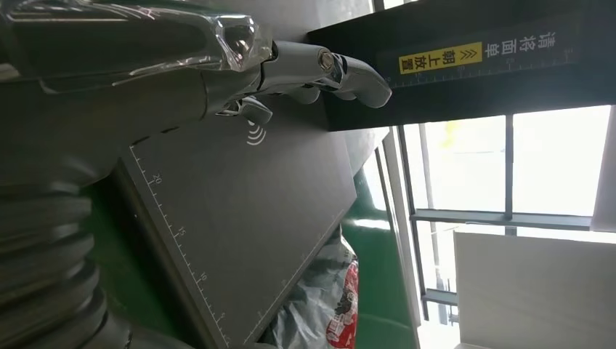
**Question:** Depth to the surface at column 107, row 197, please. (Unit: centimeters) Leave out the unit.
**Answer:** 22.4

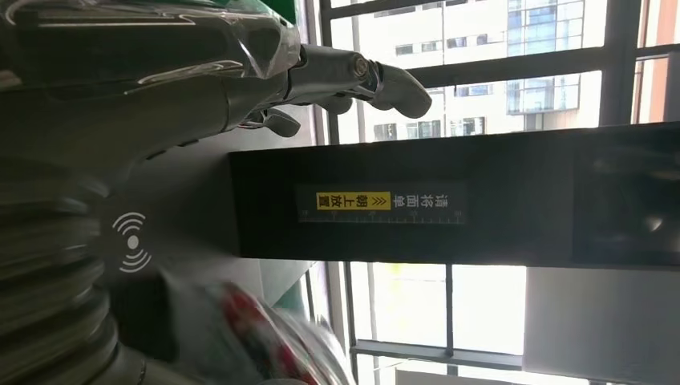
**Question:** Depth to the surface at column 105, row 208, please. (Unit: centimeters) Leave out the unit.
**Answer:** 29.3

